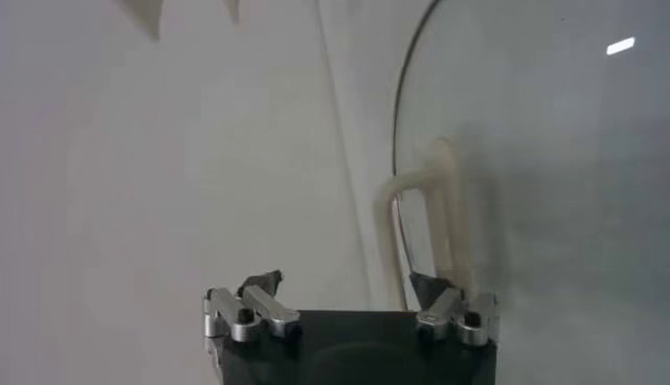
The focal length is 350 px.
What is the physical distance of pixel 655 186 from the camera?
0.392 feet

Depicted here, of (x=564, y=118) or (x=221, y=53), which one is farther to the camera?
(x=221, y=53)

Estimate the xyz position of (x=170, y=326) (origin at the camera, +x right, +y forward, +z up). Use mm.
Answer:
(-259, 540, -202)

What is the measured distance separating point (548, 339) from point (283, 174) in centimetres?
41.9

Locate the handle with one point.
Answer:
(449,220)

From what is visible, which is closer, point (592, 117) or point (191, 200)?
point (592, 117)

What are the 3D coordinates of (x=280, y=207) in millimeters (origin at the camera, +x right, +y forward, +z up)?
(-86, 542, -15)

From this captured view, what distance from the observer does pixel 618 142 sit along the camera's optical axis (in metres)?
0.128

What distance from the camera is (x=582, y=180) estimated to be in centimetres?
14.6

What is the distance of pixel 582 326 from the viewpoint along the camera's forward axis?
162 millimetres

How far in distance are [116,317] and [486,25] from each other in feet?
1.996

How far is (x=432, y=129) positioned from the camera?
10.35 inches

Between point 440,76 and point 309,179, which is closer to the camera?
point 440,76

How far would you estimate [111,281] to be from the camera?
20.59 inches

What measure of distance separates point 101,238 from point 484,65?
1.836ft

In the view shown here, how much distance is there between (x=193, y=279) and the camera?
537mm

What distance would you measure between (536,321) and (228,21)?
0.536 meters

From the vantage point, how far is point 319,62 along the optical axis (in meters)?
0.529
